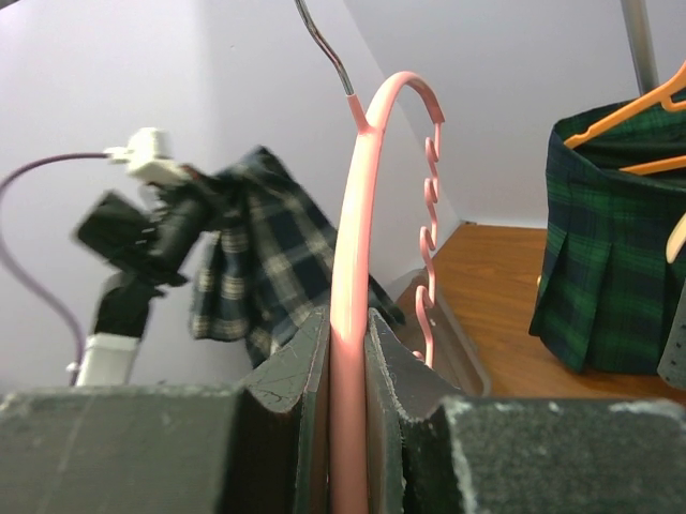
Prompt: Camera-wise, the spot at pixel (x=368, y=167) or the spot at pixel (x=500, y=61), which is closer?
A: the spot at pixel (x=500, y=61) B: the spot at pixel (x=368, y=167)
Response: B: the spot at pixel (x=368, y=167)

Prompt: What depth would a depth sensor at the camera report for the spot at pixel (x=326, y=395)?
A: 4.2 in B: 17.0 in C: 8.5 in D: 2.1 in
Response: A: 4.2 in

Prompt: Out of the spot at pixel (x=445, y=78) and the spot at pixel (x=74, y=302), which one is the farther away?
A: the spot at pixel (x=74, y=302) B: the spot at pixel (x=445, y=78)
Response: B: the spot at pixel (x=445, y=78)

Prompt: need distance the spot at pixel (x=74, y=302) to the spot at pixel (x=326, y=395)
A: 31.2 in B: 14.3 in
Response: A: 31.2 in

Prompt: Could you tell me how far apart the spot at pixel (x=500, y=61) and the spot at pixel (x=177, y=129) really are?
A: 38.1 in B: 24.9 in C: 16.2 in
Response: B: 24.9 in

Prompt: please estimate depth for the spot at pixel (x=177, y=129)
A: 31.9 in B: 52.1 in
Response: A: 31.9 in

